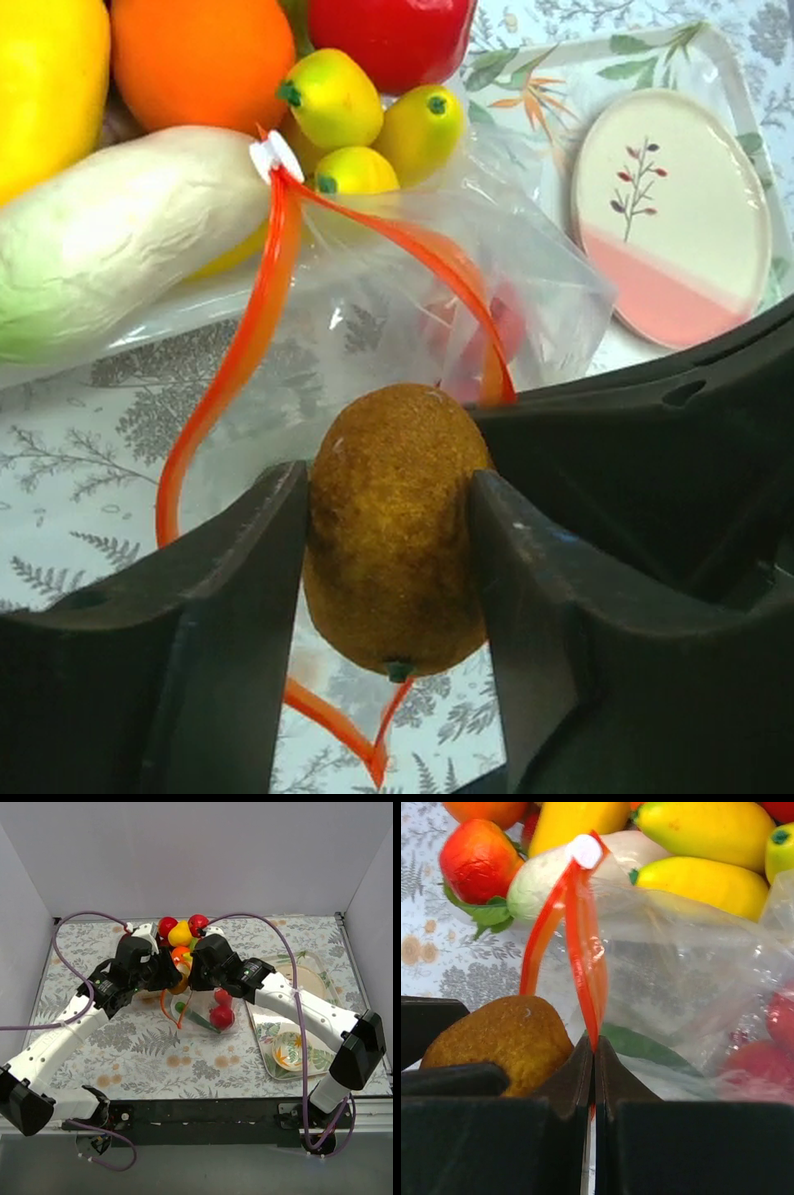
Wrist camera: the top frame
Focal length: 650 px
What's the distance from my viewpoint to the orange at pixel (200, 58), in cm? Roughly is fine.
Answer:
24 centimetres
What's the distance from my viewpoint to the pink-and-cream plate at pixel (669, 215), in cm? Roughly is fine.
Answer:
52 centimetres
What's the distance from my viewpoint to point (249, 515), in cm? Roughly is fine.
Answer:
11 centimetres
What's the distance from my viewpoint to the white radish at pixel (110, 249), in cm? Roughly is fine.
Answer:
21 centimetres
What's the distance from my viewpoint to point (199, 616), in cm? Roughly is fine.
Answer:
7 centimetres
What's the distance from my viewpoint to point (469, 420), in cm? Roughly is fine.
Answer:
16 centimetres
